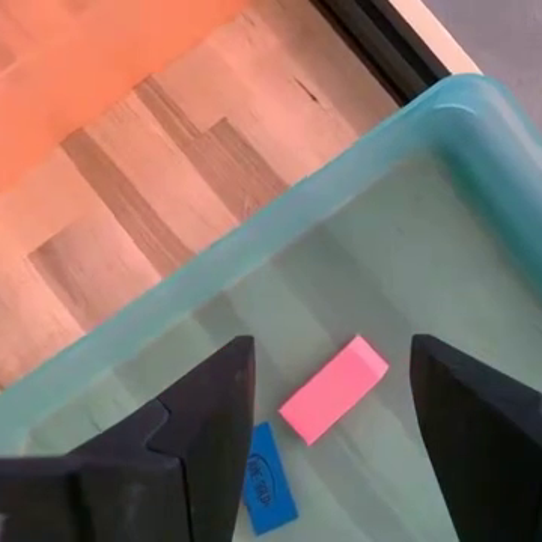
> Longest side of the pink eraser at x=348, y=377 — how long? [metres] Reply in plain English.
I'd say 0.051 m.
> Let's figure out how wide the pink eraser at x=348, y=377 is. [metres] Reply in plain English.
It measures about 0.022 m.
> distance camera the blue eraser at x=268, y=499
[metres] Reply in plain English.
Approximately 0.209 m.
